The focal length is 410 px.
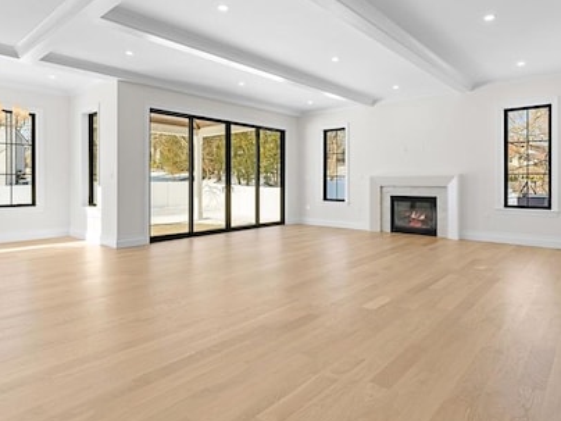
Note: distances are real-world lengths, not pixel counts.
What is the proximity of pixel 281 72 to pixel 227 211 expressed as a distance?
3.49 meters

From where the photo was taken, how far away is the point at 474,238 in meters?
7.09

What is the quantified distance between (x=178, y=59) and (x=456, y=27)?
12.1 feet

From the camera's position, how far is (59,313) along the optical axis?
349 cm

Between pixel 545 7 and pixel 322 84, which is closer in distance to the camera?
pixel 545 7

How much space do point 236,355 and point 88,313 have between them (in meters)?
1.56

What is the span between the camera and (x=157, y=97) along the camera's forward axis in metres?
7.29

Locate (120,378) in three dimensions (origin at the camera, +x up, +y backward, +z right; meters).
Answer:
(-0.91, -2.34, -0.86)

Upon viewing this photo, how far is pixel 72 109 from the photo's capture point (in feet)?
27.0

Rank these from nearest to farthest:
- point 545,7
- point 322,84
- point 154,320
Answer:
point 154,320, point 545,7, point 322,84

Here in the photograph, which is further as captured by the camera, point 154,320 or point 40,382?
point 154,320

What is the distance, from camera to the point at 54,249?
679cm

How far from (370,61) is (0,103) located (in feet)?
21.0

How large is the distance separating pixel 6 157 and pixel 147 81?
3.00 meters

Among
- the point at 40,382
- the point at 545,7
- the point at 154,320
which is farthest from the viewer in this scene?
the point at 545,7

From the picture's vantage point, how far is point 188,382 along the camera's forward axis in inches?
89.2

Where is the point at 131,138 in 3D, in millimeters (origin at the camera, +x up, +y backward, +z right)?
(1231, -7031, -2485)

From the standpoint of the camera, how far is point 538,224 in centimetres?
641

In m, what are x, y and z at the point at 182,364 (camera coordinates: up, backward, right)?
(-0.90, -2.48, -0.56)

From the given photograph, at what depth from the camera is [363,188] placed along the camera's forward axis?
8.78m

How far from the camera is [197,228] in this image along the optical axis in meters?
8.37

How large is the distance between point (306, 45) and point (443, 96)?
3.56m
